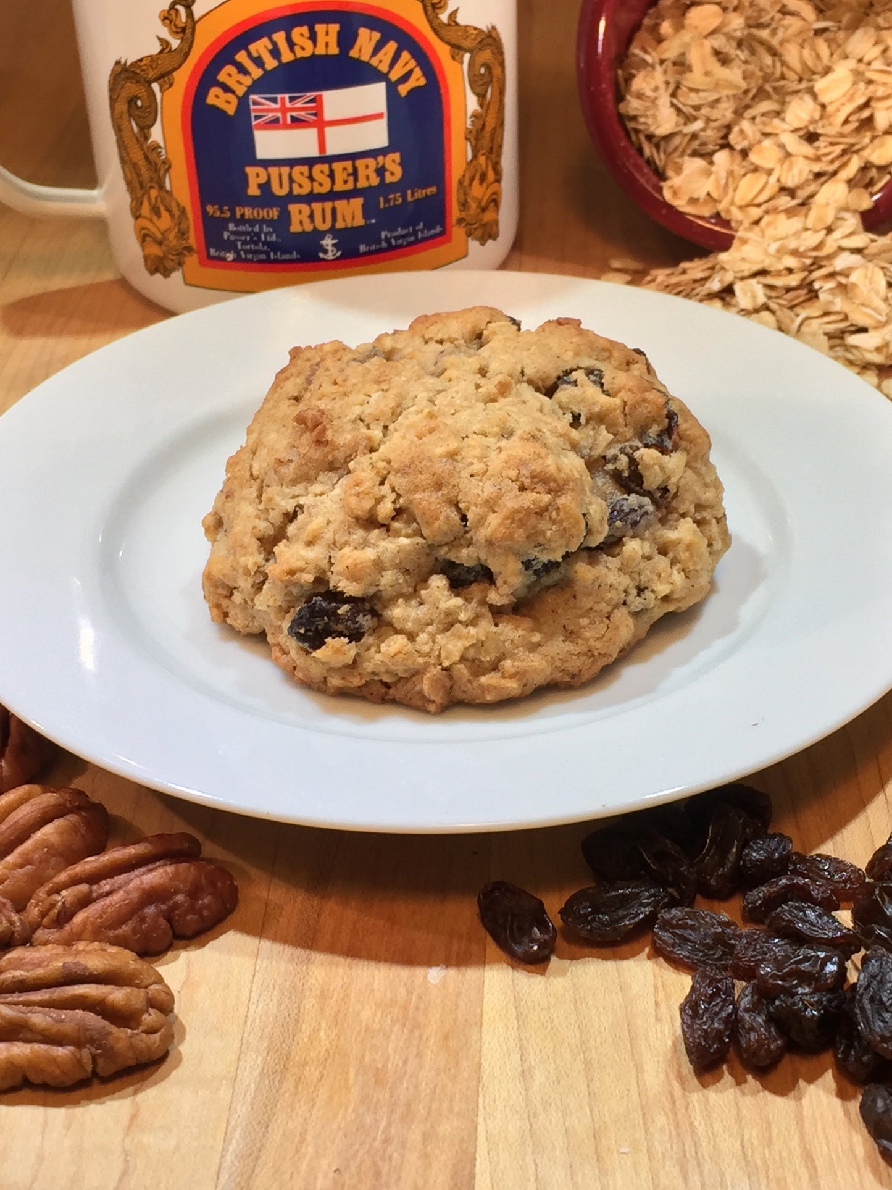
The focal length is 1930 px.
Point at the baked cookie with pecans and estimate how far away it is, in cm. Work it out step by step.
Pixel: (464, 511)
Endpoints: (210, 546), (713, 475)
Size in the image = √((713 - 210)² + (546 - 475)²) = 508 px
True size ≈ 8.3 cm
Depth = focal length × true size / size in the image = 1930 × 8.3 / 508 = 31.5 cm
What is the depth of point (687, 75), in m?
0.438
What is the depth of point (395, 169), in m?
0.408
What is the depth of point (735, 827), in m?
0.297
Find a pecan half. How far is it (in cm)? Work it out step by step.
Pixel: (133, 896)
Endpoints: (24, 915), (233, 880)
Size in the image = √((233 - 24)² + (915 - 880)²) = 212 px
True size ≈ 3.2 cm
Depth = focal length × true size / size in the image = 1930 × 3.2 / 212 = 29.1 cm
